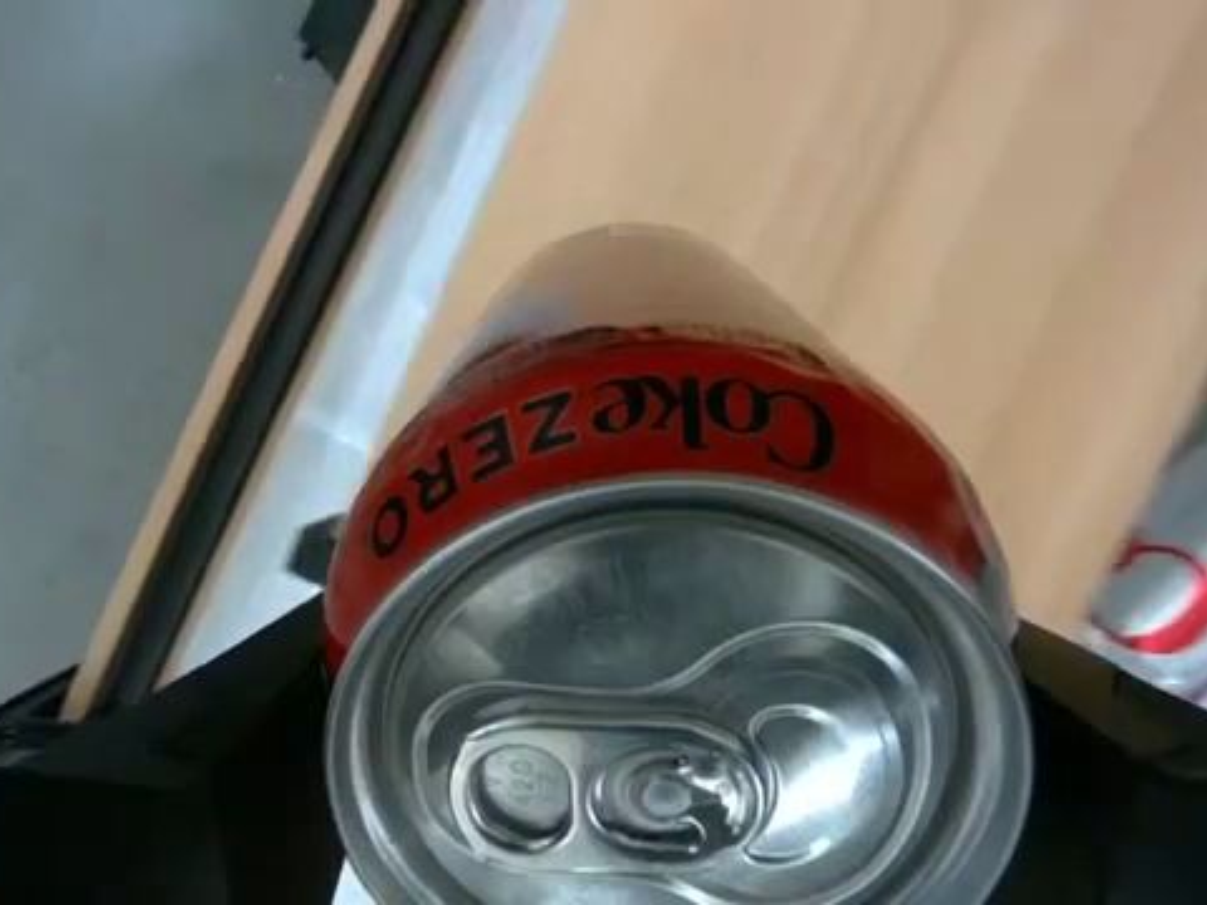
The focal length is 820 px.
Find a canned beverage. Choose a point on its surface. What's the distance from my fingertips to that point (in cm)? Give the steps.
Where the fingertips would meet: pixel (610, 603), depth ≈ 11.0 cm
Canned beverage: pixel (682, 705), depth ≈ 6.8 cm
Ahead = object depth - fingertip depth = 6.8 - 11.0 = -4.2 cm
Right of the fingertips ≈ 0.2 cm
Down from the fingertips ≈ 0.1 cm
Total distance = √(ahead² + right² + down²) = √((-4.2)² + 0.2² + 0.1²) = 4.2 cm
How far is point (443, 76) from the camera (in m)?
0.364
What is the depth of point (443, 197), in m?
0.371
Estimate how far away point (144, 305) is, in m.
1.203
